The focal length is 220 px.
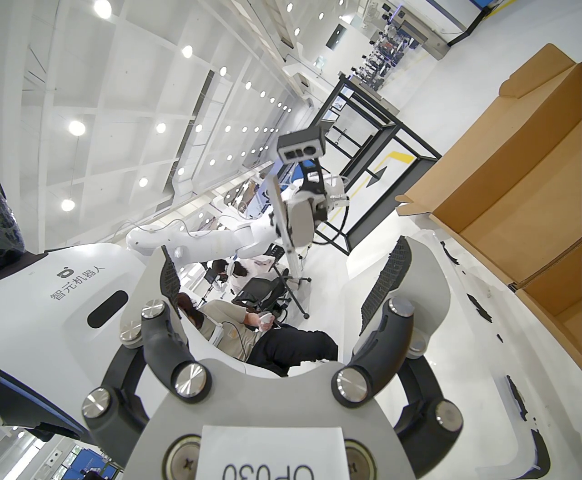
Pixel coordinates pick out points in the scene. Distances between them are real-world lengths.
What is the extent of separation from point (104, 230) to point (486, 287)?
524.7 cm

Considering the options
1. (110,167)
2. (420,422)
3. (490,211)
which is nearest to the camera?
(420,422)

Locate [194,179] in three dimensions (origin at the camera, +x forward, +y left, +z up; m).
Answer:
(5.326, 2.023, 1.321)

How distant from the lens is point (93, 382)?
0.265 metres

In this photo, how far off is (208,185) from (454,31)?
5.535 metres

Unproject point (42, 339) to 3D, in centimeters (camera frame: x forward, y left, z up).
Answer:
(24.9, 27.7, -12.4)

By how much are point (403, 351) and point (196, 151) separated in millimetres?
5428

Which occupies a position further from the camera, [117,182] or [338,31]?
[338,31]

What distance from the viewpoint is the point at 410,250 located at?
8.8cm

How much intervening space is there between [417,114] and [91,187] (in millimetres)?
5031

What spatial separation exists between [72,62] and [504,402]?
3.997 meters

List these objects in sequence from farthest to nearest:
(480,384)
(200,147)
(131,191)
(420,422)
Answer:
1. (200,147)
2. (131,191)
3. (480,384)
4. (420,422)

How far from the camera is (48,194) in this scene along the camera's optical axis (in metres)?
2.982

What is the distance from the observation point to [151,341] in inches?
2.88

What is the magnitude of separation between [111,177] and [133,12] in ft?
7.685

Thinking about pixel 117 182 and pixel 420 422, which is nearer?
pixel 420 422

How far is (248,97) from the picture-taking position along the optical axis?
5114mm

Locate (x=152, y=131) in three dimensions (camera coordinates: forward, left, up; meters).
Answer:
(3.784, 2.172, 1.788)

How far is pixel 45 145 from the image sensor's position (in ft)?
8.511

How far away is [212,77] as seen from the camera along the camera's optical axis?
416.6 centimetres

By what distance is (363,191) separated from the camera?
10.391ft

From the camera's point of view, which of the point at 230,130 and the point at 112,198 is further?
the point at 230,130

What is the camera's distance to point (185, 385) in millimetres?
57
